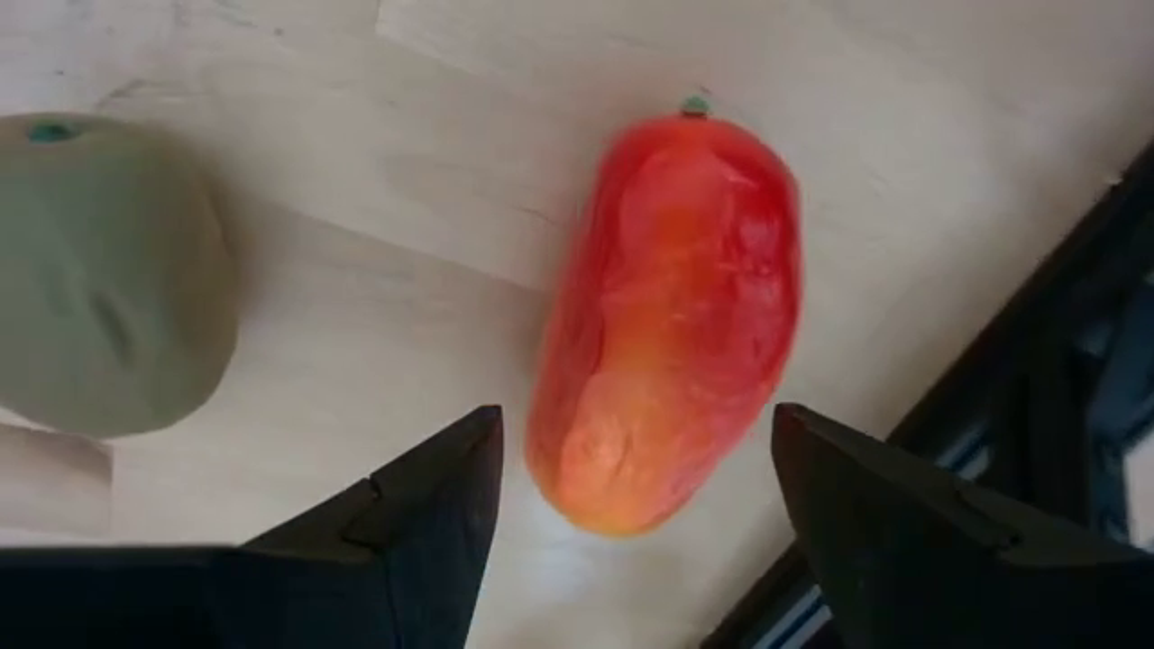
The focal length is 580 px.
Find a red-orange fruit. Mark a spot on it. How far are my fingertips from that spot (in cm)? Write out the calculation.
Where the fingertips would meet: pixel (635, 426), depth ≈ 10.9 cm
Red-orange fruit: pixel (668, 325), depth ≈ 11.8 cm
Forward = object depth - fingertip depth = 11.8 - 10.9 = 0.9 cm
Right of the fingertips ≈ 0.8 cm
Down from the fingertips ≈ -1.9 cm
Distance = √(forward² + right² + down²) = √(0.9² + 0.8² + (-1.9)²) = 2.2 cm
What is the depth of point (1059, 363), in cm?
17.3
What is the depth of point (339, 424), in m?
0.185
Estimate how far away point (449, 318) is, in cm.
16.9
